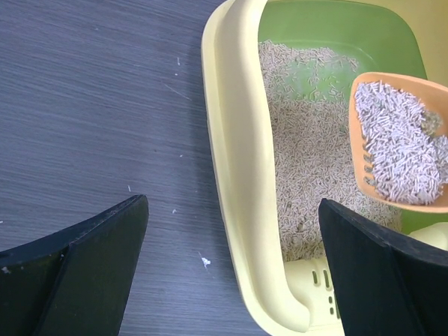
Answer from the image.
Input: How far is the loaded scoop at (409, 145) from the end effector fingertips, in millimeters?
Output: 164 millimeters
